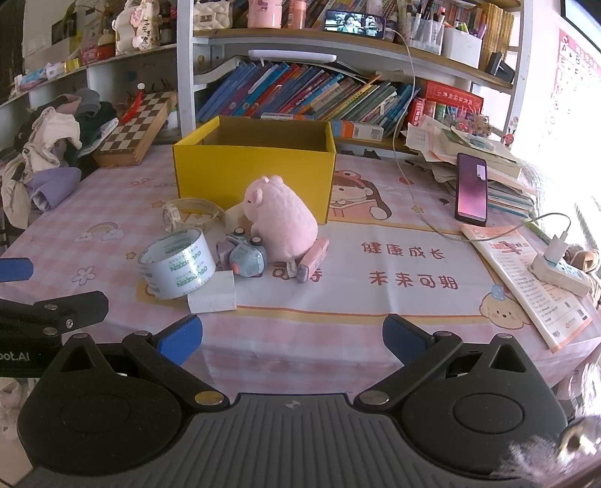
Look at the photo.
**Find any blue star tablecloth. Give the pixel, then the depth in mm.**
I can't tell, because I don't see any blue star tablecloth.

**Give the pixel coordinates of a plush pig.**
column 281, row 221

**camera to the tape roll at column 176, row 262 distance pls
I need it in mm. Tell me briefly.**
Maybe 259 millimeters.

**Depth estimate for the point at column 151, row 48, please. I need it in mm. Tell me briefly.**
Roughly 567 millimeters from the viewpoint.

